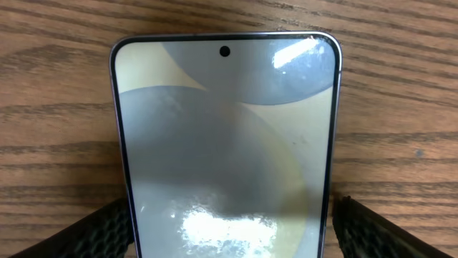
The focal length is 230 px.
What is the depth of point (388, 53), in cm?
8.3
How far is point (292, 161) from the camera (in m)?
0.087
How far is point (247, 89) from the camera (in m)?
0.080
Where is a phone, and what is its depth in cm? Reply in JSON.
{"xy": [226, 97], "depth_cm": 8.1}
